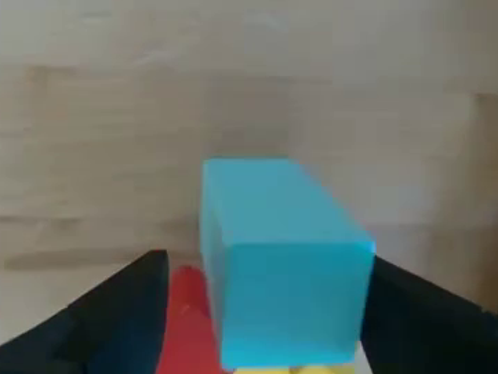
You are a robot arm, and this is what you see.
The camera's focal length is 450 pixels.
Seen from the camera, which direction should I sweep my arm to get from the red half-disc block @ (x=189, y=373) over to the pale teal block @ (x=287, y=251): right or left?
right
Pushing a blind up over this picture from the bottom, which disappears first: the red half-disc block @ (x=189, y=373) or the pale teal block @ (x=287, y=251)?
the red half-disc block
If this photo were printed on thin paper and viewed through the back against a light, would the pale teal block @ (x=287, y=251) appear to the left or right of the red half-disc block @ (x=189, y=373)?
left
